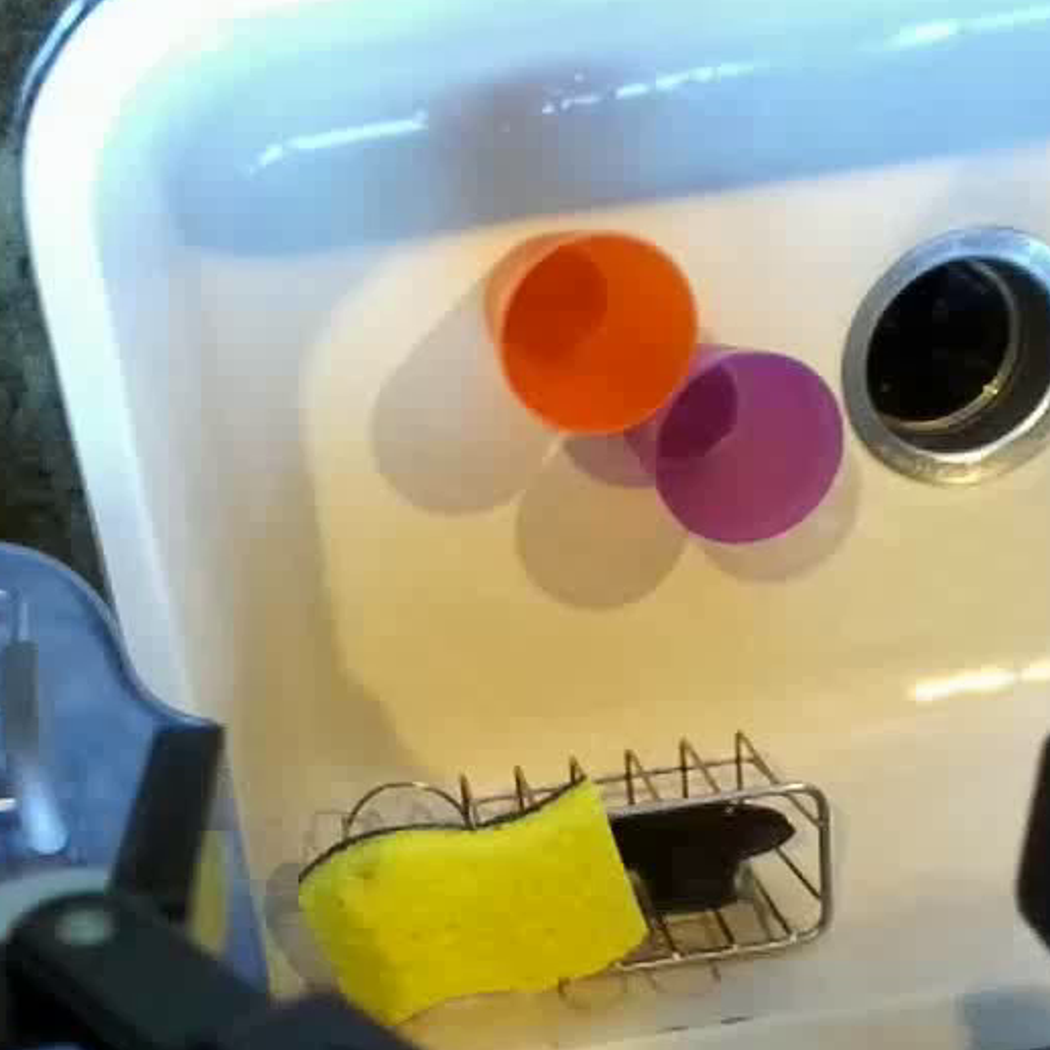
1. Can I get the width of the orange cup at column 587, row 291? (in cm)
approximately 7.8 centimeters
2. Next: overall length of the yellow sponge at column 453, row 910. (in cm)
approximately 11.5 centimeters
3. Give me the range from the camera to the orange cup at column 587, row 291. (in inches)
approximately 23.2 inches
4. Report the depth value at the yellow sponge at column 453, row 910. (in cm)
approximately 54.7 centimeters
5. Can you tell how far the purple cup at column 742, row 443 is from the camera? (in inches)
approximately 24.2 inches
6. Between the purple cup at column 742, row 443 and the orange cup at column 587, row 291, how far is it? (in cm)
approximately 9.2 centimeters
